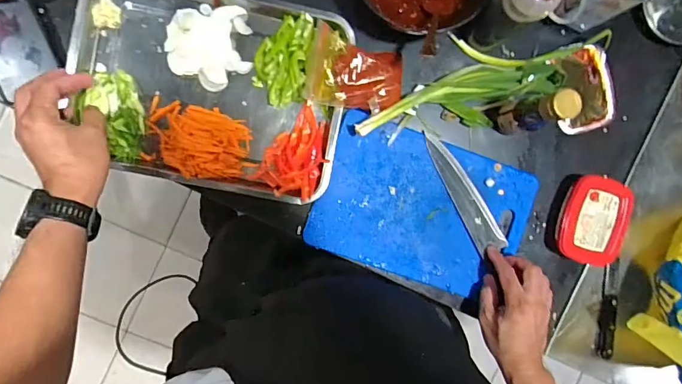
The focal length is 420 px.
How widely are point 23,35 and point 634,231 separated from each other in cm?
87.9

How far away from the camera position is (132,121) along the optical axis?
21.66 inches

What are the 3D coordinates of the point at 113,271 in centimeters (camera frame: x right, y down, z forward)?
(-71.5, 25.2, 134.9)

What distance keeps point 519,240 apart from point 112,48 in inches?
24.33

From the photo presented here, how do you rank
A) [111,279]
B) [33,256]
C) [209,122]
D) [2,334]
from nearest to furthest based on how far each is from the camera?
[2,334]
[33,256]
[209,122]
[111,279]

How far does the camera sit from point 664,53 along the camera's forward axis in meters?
0.586

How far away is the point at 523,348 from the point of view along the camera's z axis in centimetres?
51.2

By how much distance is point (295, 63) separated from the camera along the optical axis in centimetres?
54.4

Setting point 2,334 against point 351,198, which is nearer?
point 2,334

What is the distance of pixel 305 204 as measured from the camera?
0.569m

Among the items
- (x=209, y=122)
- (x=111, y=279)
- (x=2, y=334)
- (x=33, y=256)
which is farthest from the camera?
(x=111, y=279)

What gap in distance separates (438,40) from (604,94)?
0.258 meters

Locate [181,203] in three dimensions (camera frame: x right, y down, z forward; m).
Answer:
(-0.504, 0.037, 1.345)

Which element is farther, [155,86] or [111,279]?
[111,279]

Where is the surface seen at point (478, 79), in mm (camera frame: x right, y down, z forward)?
(190, -155, 571)

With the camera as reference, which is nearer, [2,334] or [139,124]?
[2,334]

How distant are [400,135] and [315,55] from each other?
0.514ft

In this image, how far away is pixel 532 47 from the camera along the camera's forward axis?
1.899ft

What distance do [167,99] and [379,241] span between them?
13.53 inches

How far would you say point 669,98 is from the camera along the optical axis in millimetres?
614

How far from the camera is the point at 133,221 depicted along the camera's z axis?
1349 mm

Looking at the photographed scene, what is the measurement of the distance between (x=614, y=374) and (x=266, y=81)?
656mm

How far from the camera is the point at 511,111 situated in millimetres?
533
